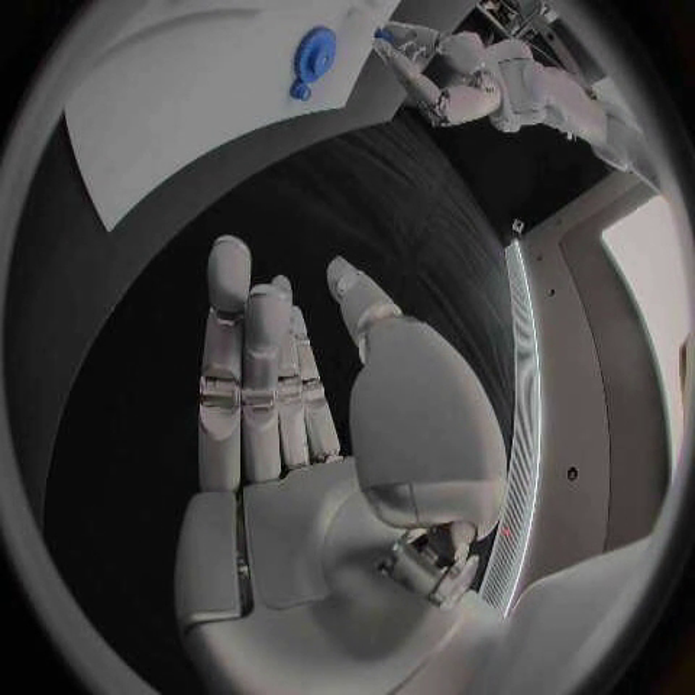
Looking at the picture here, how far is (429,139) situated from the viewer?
183.1 cm

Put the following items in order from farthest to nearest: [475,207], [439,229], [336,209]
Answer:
[475,207] → [439,229] → [336,209]

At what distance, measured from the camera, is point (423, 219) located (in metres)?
1.149

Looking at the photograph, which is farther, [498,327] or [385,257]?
[498,327]

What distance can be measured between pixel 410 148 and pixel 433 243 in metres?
1.015

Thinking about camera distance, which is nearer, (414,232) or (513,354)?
(414,232)

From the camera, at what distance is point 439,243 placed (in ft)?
3.828

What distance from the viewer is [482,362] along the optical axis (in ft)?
3.623

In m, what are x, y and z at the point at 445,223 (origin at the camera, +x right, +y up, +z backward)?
(0.829, 0.783, -1.303)

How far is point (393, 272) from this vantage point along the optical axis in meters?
0.884

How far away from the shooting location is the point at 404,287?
89.7cm

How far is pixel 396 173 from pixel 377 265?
2.624 feet

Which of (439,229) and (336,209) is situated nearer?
(336,209)

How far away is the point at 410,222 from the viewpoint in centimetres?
106.4

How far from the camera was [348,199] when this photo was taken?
34.08 inches

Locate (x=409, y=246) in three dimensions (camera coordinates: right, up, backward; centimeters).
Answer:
(37.9, 44.5, -99.3)

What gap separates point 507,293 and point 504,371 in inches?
40.15

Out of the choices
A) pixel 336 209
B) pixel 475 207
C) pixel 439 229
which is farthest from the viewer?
pixel 475 207

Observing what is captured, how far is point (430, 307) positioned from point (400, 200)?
601 mm

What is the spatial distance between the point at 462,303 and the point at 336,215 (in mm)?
925

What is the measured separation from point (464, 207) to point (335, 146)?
1.569 m

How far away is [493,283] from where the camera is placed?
1.547m

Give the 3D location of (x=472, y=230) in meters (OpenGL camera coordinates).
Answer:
(1.357, 0.955, -1.602)
